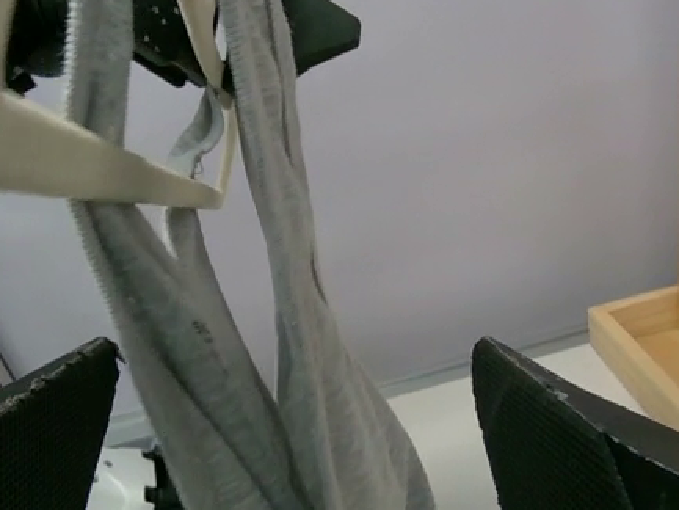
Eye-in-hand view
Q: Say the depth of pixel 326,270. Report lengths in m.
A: The camera is 0.748 meters from pixel 326,270.
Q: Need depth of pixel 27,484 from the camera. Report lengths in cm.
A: The depth is 9.9 centimeters.
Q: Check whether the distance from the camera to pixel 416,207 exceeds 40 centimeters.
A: Yes.
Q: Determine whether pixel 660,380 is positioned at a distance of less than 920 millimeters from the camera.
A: Yes.
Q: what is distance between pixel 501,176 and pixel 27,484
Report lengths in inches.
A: 27.0 inches
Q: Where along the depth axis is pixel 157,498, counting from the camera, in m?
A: It's roughly 0.447 meters from the lens.
